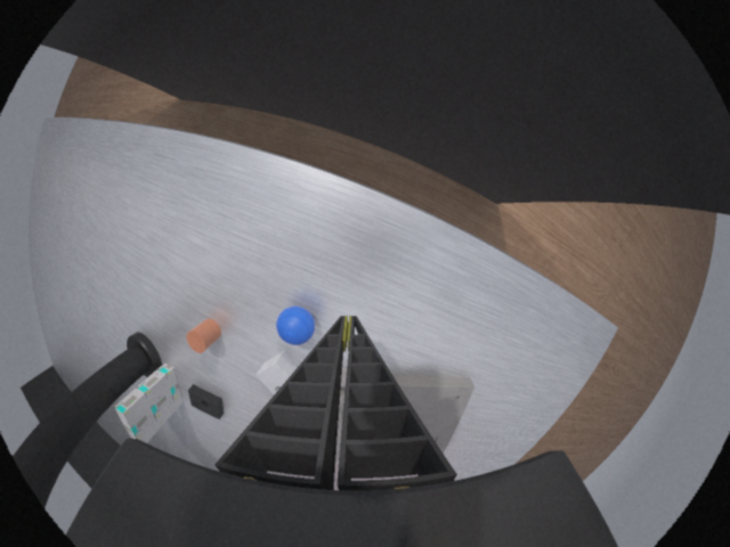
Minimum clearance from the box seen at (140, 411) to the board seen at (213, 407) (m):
0.039
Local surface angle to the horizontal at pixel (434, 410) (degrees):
0
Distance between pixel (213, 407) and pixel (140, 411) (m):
0.128
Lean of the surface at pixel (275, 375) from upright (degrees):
89
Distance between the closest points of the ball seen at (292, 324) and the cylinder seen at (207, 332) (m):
0.101
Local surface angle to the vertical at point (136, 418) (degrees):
0
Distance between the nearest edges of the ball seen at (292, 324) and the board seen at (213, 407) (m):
0.202
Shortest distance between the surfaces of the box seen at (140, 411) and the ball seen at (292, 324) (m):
0.259
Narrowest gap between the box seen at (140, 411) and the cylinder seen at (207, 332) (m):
0.132
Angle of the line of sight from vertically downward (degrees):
14
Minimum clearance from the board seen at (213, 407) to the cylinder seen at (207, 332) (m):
0.116
